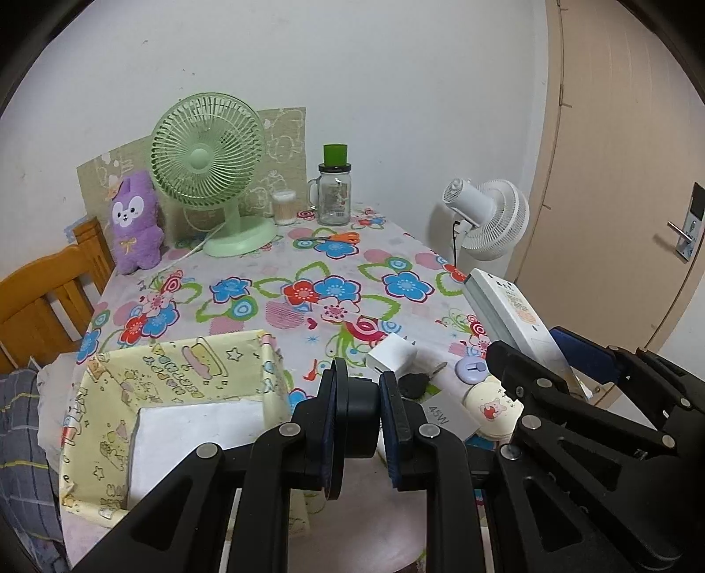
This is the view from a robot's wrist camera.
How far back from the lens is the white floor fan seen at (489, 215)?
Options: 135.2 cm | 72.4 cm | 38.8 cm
72.4 cm

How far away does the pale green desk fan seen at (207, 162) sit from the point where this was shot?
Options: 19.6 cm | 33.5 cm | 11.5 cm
33.5 cm

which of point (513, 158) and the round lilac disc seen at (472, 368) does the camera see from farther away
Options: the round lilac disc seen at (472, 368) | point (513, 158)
point (513, 158)

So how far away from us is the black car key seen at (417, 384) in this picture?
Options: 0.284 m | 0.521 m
0.284 m

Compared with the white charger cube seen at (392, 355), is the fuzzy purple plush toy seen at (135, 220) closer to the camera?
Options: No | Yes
No

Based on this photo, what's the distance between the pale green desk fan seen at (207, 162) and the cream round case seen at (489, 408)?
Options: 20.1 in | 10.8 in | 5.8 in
20.1 in

